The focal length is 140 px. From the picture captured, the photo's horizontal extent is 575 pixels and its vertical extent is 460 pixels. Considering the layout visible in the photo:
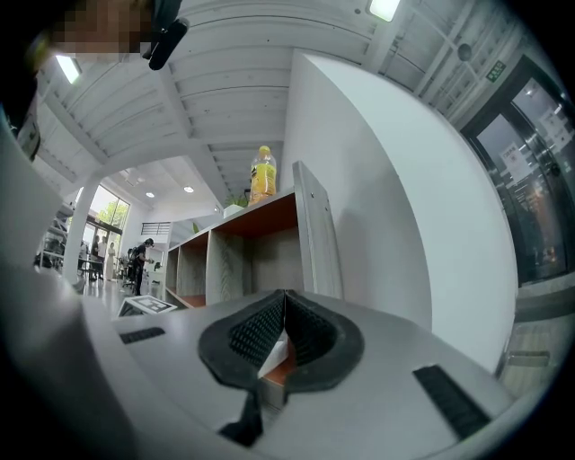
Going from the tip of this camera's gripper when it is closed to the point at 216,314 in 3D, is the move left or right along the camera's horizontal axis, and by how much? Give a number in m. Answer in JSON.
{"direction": "left", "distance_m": 0.034}

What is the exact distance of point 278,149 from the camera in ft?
6.301

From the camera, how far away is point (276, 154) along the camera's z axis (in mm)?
2016

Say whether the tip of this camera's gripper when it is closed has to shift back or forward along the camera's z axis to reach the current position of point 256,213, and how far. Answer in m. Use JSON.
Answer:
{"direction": "forward", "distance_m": 0.132}

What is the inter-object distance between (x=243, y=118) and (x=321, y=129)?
1.515 meters

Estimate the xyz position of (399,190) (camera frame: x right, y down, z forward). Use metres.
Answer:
(0.161, -0.051, 0.159)

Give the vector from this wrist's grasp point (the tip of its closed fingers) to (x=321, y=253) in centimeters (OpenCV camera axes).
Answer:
(5.1, -1.6, 6.6)

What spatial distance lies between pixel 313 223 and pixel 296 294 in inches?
3.88

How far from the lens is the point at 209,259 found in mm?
285

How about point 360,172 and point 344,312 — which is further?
point 360,172

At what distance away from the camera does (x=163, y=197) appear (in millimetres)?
3948

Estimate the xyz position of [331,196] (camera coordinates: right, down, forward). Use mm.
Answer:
(129, -87, 380)

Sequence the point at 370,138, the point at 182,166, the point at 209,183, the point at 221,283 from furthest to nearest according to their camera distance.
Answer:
the point at 182,166 → the point at 209,183 → the point at 221,283 → the point at 370,138

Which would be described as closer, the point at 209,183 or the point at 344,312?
the point at 344,312

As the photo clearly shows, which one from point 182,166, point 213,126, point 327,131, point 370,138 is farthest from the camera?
point 182,166

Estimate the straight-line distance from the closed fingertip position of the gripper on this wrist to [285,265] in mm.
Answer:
215

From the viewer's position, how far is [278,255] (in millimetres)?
335

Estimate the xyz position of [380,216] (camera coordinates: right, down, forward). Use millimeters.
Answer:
(155, -16, 200)

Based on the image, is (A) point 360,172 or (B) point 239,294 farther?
(B) point 239,294

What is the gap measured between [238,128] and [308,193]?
1906mm

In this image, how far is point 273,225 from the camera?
0.993 feet

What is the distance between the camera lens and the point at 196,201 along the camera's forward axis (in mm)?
4491

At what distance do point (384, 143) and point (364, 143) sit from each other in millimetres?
48

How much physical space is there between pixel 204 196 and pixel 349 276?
5201mm

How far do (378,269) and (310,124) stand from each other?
2.118 ft

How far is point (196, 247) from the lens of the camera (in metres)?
0.489

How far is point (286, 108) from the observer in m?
1.299
